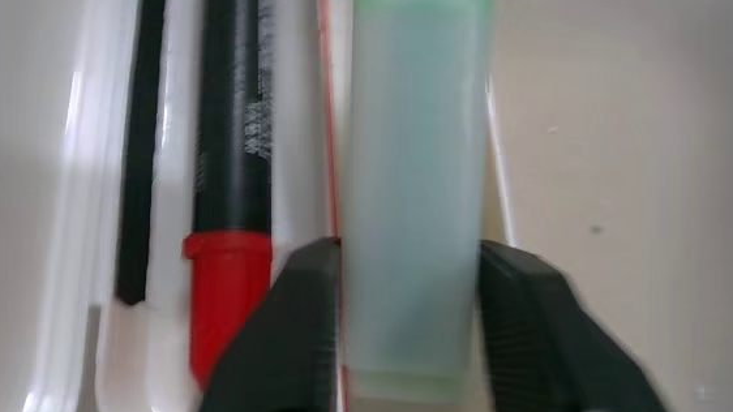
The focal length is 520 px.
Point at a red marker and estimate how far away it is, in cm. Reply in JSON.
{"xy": [230, 127], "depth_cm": 11.4}
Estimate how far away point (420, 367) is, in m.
0.096
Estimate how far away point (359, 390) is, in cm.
10.3
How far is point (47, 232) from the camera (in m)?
0.111
